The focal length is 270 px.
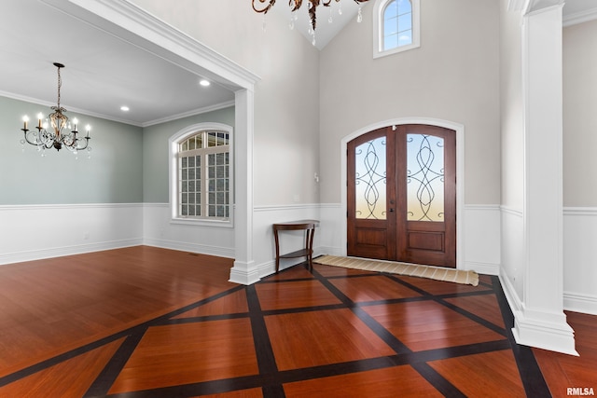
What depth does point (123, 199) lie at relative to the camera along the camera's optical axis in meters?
6.30

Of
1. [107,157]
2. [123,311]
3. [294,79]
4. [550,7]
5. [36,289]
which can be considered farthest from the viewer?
[107,157]

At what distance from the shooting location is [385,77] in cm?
463

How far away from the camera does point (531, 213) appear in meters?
2.05

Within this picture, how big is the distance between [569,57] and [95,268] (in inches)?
259

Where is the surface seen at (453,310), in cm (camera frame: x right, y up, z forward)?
(152, -110, 266)

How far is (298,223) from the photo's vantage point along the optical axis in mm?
4105

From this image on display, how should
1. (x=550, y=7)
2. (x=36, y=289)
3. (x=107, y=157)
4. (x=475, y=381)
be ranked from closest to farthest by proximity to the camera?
(x=475, y=381) → (x=550, y=7) → (x=36, y=289) → (x=107, y=157)

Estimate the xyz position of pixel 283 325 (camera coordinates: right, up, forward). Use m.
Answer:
(-0.13, -1.11, 2.38)

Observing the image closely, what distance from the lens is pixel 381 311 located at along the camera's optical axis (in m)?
2.65

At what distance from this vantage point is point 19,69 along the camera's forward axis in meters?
3.85

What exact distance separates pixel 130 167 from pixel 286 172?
14.2 feet

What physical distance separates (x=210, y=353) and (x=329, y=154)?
3.97 meters

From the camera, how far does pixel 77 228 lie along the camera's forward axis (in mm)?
5555

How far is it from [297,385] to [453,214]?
3.58 metres

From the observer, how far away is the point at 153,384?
5.36 ft

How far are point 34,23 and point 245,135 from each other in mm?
2423

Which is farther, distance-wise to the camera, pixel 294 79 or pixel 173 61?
pixel 294 79

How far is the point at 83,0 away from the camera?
1.99m

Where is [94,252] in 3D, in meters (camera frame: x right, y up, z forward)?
(-4.28, -1.12, 5.70)

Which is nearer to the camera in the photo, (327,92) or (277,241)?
(277,241)

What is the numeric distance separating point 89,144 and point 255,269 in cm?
480

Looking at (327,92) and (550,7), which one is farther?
(327,92)
